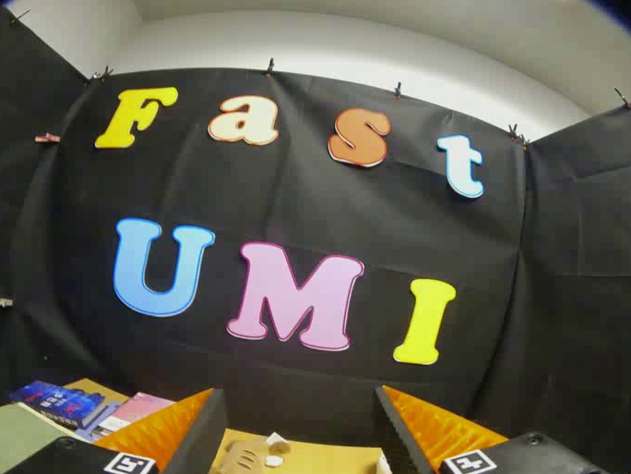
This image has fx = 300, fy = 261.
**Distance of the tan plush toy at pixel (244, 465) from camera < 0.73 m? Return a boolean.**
True

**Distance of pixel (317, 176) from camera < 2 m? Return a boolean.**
True

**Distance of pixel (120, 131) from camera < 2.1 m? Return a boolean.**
True

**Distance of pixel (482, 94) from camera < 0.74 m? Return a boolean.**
False

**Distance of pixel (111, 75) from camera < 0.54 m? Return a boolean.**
False

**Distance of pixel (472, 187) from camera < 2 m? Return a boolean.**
True

